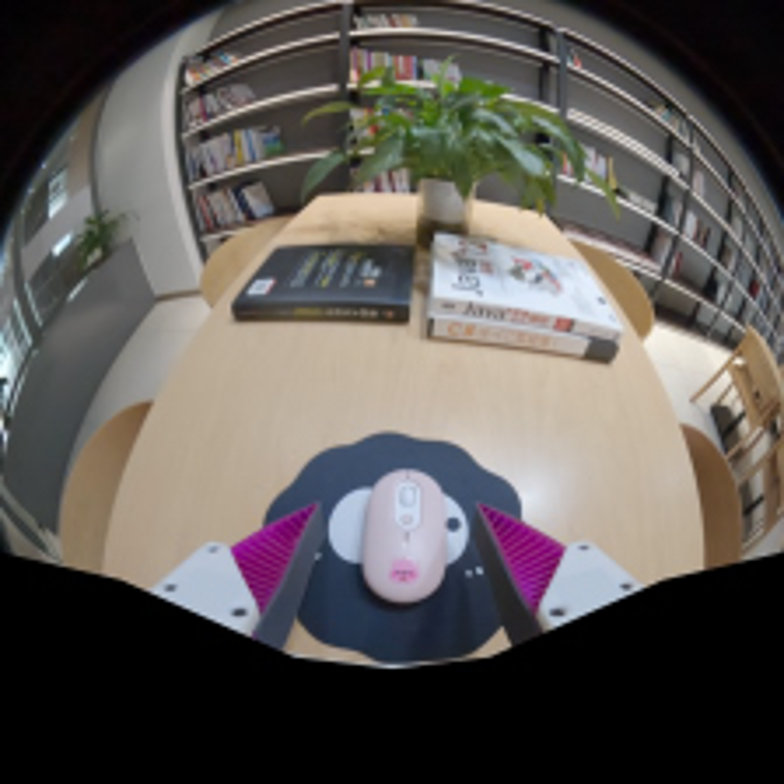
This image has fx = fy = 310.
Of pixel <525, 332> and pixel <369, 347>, pixel <525, 332> is higher.
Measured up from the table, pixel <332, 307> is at 0.022 m.
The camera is 0.248 m above the table.
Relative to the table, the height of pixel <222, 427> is 0.000 m.
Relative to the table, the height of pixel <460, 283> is 0.053 m.
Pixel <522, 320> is 0.039 m above the table.
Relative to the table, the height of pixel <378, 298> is 0.031 m.
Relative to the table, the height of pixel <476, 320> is 0.031 m.
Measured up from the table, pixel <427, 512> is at 0.030 m.
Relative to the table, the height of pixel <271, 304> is 0.027 m.
